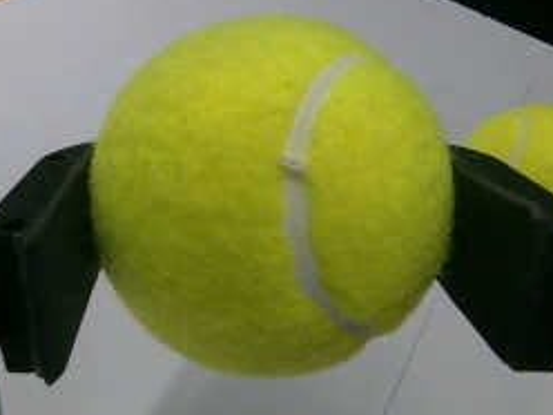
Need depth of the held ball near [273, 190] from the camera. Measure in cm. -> Approx. 7.5 cm.
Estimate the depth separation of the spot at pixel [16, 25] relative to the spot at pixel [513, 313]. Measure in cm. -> Approx. 19.1 cm.
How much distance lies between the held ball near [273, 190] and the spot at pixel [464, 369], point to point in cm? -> Approx. 16.7 cm.
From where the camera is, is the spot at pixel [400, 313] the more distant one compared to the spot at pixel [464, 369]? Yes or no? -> No.
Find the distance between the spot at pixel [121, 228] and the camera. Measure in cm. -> Approx. 8.4 cm.
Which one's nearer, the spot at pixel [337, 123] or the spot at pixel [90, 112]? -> The spot at pixel [337, 123].
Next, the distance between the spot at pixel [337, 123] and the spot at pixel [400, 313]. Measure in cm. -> Approx. 3.6 cm.
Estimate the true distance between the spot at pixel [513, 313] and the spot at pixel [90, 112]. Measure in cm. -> Approx. 22.2 cm.
